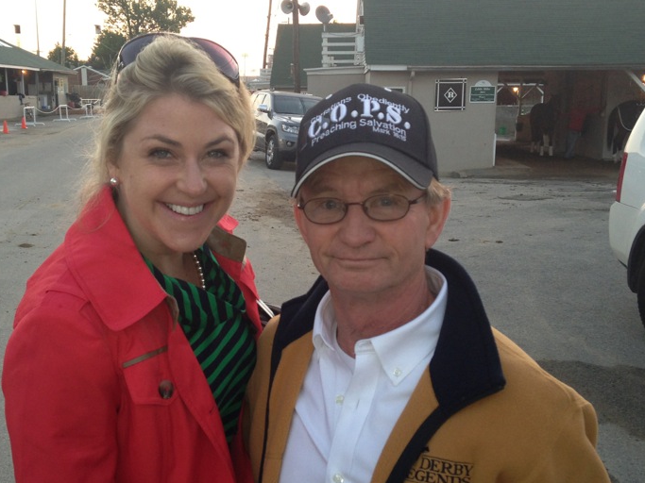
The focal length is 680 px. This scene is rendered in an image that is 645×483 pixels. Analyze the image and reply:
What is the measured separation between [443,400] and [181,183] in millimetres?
896

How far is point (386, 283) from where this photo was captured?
1.65m

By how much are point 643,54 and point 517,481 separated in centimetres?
2043

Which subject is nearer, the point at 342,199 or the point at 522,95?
the point at 342,199

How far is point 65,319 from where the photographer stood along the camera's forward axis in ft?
4.92

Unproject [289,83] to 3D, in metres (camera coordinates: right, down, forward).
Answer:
(-1.87, -8.86, 38.33)

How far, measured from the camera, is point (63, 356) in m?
1.48

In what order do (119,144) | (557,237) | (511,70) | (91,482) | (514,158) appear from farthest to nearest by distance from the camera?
1. (514,158)
2. (511,70)
3. (557,237)
4. (119,144)
5. (91,482)

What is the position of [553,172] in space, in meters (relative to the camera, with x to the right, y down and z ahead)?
(6.26, -1.88, 18.89)

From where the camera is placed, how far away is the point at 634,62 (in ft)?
62.0

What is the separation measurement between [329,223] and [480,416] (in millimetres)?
571

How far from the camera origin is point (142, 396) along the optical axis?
1.56 metres

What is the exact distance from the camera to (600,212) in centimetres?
1197

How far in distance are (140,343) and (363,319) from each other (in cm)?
54

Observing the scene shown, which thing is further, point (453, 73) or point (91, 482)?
point (453, 73)

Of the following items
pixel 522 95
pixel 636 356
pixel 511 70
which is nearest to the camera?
pixel 636 356

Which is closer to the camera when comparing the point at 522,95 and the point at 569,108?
the point at 569,108

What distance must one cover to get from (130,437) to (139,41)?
1.19 metres

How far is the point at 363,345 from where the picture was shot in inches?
63.5

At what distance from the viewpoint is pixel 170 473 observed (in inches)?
65.6

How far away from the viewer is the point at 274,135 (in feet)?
58.1

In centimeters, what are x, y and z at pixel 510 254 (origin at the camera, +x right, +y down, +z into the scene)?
(234, 16, 863)

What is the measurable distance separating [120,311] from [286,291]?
509 centimetres
